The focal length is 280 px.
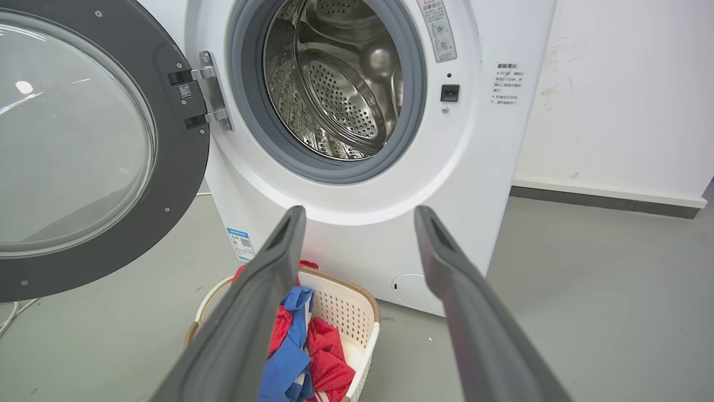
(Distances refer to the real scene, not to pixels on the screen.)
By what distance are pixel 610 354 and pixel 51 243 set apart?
101.6cm

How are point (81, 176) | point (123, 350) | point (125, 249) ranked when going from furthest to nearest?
point (123, 350)
point (125, 249)
point (81, 176)

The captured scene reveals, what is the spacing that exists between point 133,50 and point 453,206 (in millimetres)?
538

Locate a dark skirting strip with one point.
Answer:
[602,202]

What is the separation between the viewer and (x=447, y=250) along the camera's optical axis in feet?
0.284

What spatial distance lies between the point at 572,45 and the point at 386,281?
79.4 cm

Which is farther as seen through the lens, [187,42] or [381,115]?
[381,115]

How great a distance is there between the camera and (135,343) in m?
0.613

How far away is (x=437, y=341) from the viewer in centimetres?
57.1

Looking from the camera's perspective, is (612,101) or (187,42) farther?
(612,101)

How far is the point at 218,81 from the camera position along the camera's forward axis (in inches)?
19.61

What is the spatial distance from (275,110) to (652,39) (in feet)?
3.083

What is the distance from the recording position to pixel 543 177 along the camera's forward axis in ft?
3.026

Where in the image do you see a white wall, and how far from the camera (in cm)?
[614, 84], 72.3 cm

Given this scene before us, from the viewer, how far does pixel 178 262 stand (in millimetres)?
837

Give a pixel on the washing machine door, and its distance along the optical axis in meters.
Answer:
(181, 168), 0.500 meters

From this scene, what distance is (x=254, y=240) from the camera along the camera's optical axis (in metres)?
0.687

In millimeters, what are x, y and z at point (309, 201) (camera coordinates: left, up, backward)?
(93, -10, -568)

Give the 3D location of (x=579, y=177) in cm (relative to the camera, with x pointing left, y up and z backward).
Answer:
(-73.4, 6.0, -87.7)

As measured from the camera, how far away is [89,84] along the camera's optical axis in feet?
1.205
